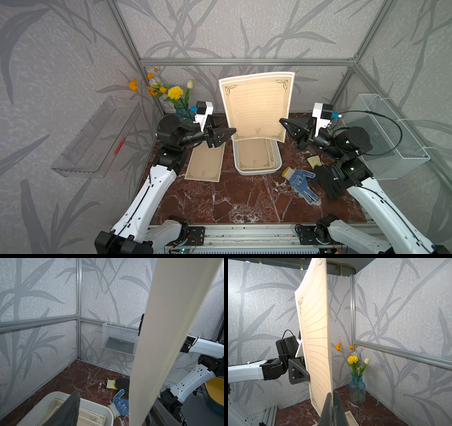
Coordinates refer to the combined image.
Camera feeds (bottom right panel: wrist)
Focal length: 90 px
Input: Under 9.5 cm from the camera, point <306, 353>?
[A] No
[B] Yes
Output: [A] No
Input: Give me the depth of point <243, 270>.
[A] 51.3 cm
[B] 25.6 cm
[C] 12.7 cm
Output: [A] 51.3 cm
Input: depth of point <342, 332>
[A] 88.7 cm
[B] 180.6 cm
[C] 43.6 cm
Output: [A] 88.7 cm
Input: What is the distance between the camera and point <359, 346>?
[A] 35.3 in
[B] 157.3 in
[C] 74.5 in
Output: [A] 35.3 in
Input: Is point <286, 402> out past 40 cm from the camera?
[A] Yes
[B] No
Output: [A] Yes
